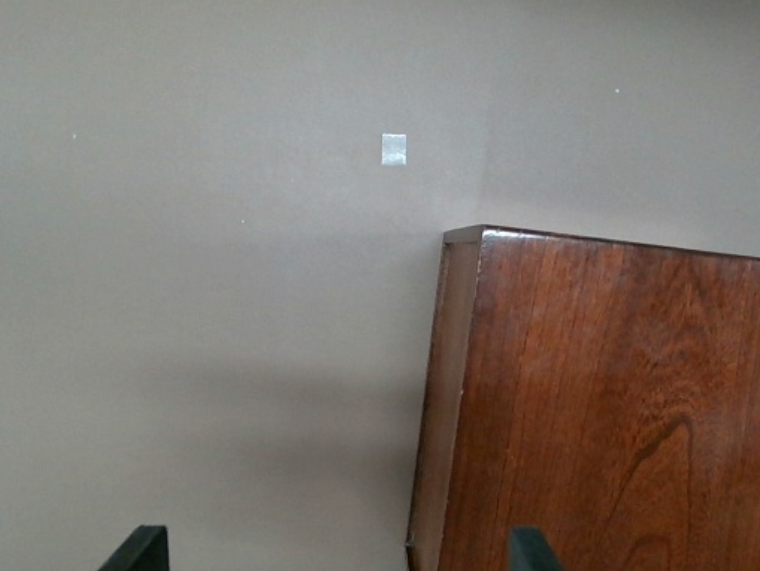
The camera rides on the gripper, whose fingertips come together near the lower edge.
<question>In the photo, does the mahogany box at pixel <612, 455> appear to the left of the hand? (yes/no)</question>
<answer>No</answer>
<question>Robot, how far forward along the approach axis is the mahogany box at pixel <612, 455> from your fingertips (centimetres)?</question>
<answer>Approximately 23.4 centimetres</answer>
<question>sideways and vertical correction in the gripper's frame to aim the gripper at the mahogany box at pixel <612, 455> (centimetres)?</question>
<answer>Right: 17.4 centimetres; down: 4.7 centimetres</answer>
